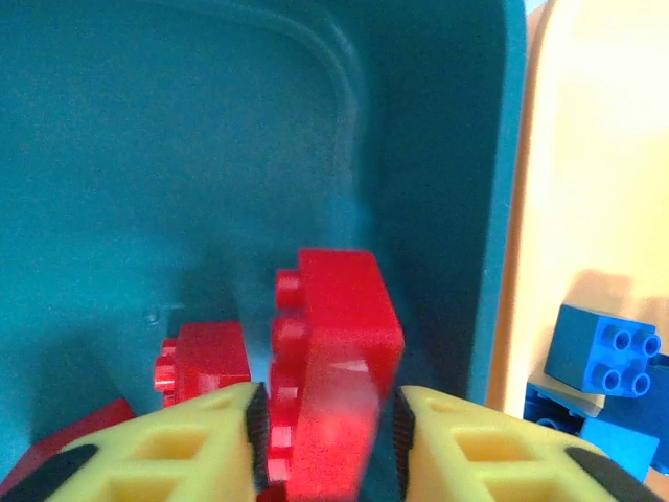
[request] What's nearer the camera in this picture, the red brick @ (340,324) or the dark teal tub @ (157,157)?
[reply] The red brick
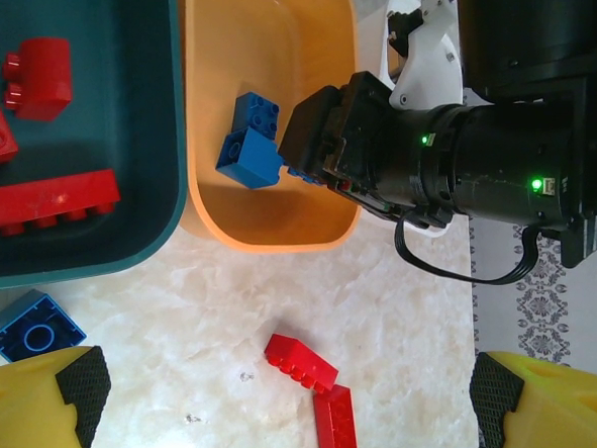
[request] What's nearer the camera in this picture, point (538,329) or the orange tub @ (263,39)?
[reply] The orange tub @ (263,39)
